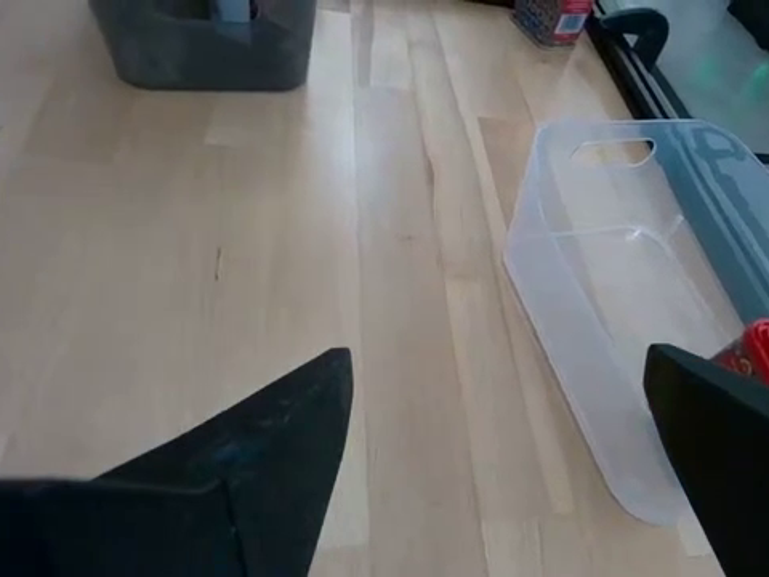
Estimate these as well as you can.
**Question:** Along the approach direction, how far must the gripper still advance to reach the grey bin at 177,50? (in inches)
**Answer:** 9.7 inches

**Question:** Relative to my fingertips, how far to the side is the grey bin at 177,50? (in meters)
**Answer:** left by 0.173 meters

